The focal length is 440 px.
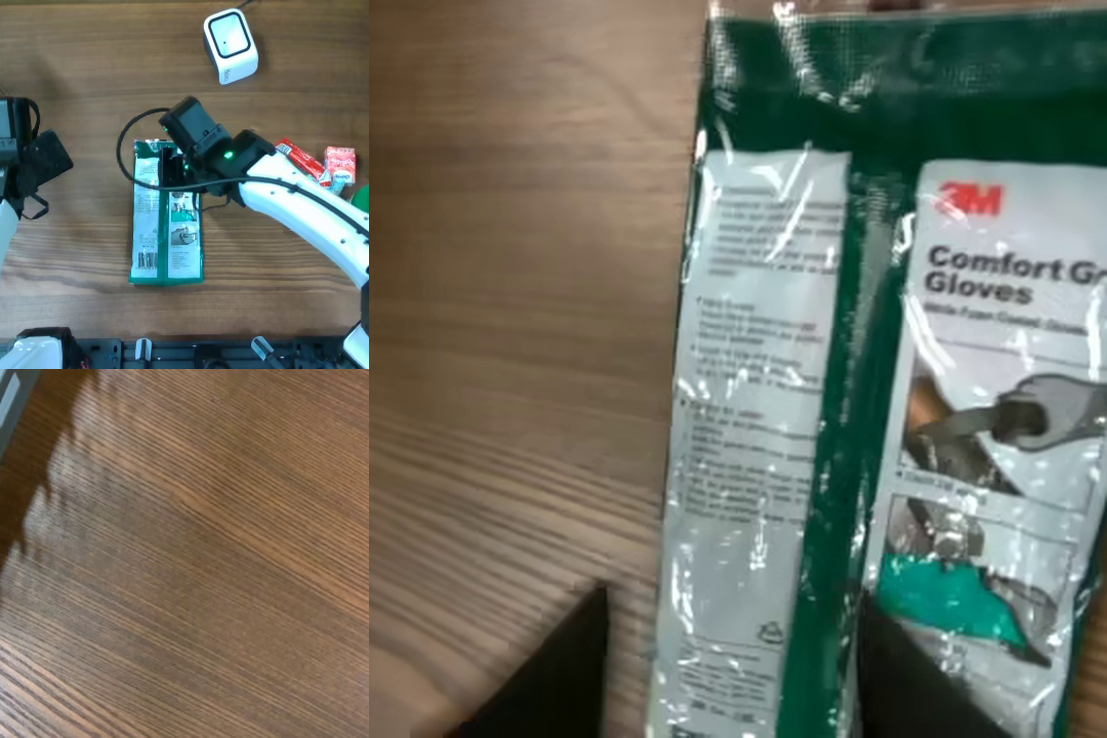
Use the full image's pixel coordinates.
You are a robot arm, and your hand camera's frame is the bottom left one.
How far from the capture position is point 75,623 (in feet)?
0.831

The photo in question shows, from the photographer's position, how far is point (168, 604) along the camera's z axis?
0.846 feet

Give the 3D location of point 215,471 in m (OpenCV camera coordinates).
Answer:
(0.018, -0.049, 0.267)

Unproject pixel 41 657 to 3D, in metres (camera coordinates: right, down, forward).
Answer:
(-0.084, 0.061, 0.250)

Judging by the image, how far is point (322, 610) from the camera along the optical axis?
263mm

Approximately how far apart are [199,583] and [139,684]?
2.70 inches

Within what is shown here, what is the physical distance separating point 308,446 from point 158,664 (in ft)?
0.521

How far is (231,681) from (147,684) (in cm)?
4.9

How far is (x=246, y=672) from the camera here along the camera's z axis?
0.257m

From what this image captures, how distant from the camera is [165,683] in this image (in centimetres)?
25.3

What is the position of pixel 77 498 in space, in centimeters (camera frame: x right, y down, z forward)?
(-6.4, -3.3, 26.0)

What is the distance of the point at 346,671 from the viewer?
26.1 cm

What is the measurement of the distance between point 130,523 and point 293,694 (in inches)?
5.47

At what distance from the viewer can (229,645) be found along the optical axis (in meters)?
0.258

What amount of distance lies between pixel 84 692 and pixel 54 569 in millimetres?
74

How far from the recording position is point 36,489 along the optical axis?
25.9 centimetres

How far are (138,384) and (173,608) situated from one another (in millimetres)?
138

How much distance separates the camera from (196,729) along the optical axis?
252 millimetres

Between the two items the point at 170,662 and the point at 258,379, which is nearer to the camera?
the point at 170,662

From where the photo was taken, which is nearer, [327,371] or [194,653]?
[194,653]
